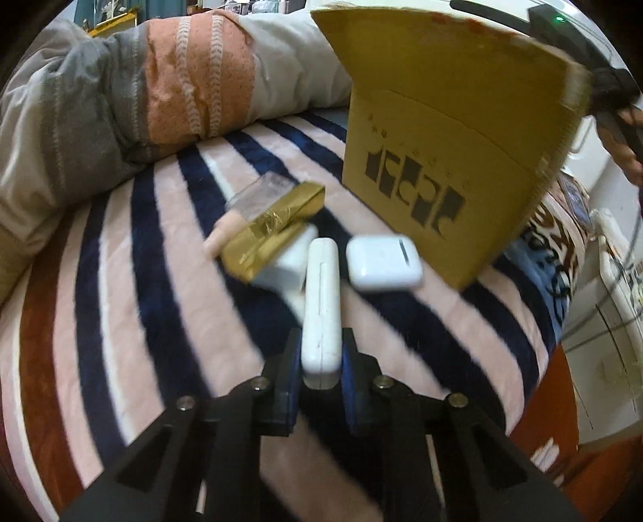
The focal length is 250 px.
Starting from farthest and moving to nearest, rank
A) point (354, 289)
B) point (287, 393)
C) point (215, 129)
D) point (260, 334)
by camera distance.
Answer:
point (215, 129) → point (354, 289) → point (260, 334) → point (287, 393)

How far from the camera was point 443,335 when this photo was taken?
146 mm

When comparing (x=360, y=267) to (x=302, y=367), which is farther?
(x=360, y=267)

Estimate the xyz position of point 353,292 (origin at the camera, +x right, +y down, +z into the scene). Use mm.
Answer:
(21, 14, 162)

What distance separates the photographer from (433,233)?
0.165m

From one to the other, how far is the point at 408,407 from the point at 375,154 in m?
0.178

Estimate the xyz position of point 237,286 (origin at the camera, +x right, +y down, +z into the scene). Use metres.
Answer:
(-0.056, 0.010, 0.158)

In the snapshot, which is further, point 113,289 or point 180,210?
point 180,210

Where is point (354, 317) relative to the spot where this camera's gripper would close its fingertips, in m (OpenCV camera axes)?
(0.021, -0.006, 0.021)

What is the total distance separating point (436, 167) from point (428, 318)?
0.100 meters

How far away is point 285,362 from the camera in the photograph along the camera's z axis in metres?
0.092

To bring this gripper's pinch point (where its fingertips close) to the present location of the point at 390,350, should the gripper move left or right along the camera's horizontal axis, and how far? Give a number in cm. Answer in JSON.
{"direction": "right", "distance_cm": 4.2}

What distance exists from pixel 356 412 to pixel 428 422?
0.025 m

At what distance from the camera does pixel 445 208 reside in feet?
0.477

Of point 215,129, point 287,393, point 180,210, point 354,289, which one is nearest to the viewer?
point 287,393

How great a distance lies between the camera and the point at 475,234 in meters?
0.134

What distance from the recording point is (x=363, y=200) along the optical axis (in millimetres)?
221

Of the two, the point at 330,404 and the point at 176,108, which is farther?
the point at 176,108

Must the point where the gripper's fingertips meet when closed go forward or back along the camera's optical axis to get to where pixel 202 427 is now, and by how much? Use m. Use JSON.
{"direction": "back", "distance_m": 0.072}

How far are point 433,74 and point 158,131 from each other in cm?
29.7

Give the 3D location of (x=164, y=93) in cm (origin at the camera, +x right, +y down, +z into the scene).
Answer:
(-18.1, -20.6, 18.5)

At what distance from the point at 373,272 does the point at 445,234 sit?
59 mm

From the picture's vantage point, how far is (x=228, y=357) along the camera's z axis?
0.129 metres

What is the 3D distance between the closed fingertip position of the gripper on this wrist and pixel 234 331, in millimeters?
53

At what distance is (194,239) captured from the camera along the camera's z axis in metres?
0.179

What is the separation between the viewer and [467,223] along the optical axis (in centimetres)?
13.6

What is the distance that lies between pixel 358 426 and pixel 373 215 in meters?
0.181
